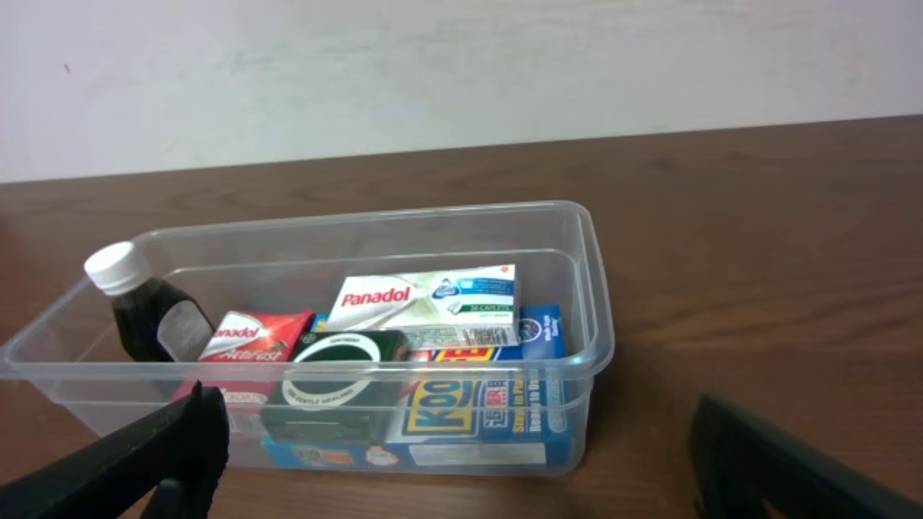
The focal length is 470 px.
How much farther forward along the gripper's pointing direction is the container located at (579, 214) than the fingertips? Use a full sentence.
Along the tool axis, the container located at (579, 214) sits beyond the tool tip by 18.8 cm.
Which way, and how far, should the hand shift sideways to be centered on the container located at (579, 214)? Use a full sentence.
In the left-right direction, the container located at (579, 214) is displaced from the claw by 7.0 cm to the right.
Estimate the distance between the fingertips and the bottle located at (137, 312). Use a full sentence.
Measured from the fingertips, the bottle located at (137, 312) is 28.5 cm away.
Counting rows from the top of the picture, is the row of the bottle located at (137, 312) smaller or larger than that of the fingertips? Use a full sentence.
The row number is smaller for the bottle located at (137, 312).
